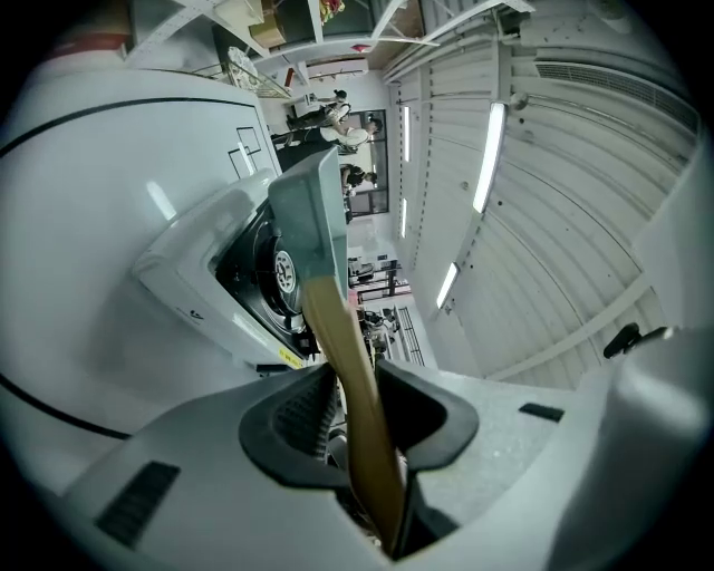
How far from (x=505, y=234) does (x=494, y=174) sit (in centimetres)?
82.3

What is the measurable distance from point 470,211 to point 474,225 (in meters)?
0.313

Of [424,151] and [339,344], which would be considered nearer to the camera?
[339,344]

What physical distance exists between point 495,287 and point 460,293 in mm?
985

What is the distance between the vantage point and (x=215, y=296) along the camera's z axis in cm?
12.0

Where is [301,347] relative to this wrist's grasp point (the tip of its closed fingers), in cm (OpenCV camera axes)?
(-9.9, 5.3, 15.3)

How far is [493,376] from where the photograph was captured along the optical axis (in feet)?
6.947

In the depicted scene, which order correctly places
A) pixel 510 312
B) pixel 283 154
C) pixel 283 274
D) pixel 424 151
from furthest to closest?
pixel 424 151 > pixel 510 312 > pixel 283 154 > pixel 283 274

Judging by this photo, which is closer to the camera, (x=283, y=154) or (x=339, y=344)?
(x=339, y=344)

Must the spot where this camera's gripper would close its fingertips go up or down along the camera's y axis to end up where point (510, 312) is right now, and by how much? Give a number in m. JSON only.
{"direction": "down", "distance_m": 0.349}

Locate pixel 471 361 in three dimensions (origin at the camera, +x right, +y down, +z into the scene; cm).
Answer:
(228.6, 156.7, 279.9)

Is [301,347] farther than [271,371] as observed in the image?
Yes

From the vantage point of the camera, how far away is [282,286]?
9.78 inches

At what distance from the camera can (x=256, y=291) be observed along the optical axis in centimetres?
18.2

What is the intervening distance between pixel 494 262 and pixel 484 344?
1418 millimetres

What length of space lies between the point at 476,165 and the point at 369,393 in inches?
119.90

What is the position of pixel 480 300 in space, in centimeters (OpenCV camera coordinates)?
(207.9, 29.0, 245.6)

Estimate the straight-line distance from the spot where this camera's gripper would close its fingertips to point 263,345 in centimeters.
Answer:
13.6

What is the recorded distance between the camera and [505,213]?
161.9 centimetres

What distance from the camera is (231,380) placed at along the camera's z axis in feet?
0.629

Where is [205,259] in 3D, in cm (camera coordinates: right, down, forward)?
(-12.4, -2.0, 11.1)

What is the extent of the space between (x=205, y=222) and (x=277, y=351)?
0.559 ft

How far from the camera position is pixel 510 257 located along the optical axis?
1.705 meters

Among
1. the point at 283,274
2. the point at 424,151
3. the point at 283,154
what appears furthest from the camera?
the point at 424,151

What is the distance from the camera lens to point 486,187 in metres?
1.416

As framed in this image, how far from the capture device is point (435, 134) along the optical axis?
8.150 feet

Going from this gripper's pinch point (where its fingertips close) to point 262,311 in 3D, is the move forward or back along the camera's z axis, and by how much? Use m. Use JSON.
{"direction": "forward", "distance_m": 0.079}
